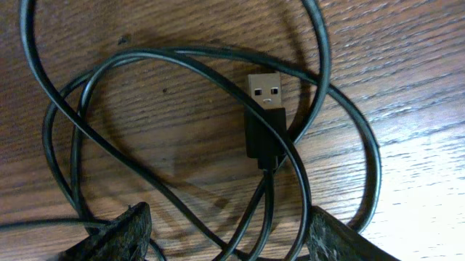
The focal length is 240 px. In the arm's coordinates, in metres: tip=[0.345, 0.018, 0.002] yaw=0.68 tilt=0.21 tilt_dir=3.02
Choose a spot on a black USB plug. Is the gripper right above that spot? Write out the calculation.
Black USB plug: at (264, 147)
Spot straight below the gripper: (234, 199)
Error right in the picture ≈ 0.012 m
Error up in the picture ≈ 0.028 m
Picture right, in the arm's axes = (cos(yaw), sin(yaw)) = (cos(0.68), sin(0.68)) = (0.778, 0.629)
Picture up, in the arm's axes = (-sin(yaw), cos(yaw)) = (-0.629, 0.778)
Move = error right × picture right + error up × picture up = 0.012 × (0.778, 0.629) + 0.028 × (-0.629, 0.778) = (-0.008, 0.029) m
Target = tip + move = (0.345, 0.018) + (-0.008, 0.029) = (0.337, 0.047) m
Distance to move = √((-0.008)² + 0.029²) = 0.030 m
Lined up (within 0.02 m)? 0.030 ≥ 0.02, so no
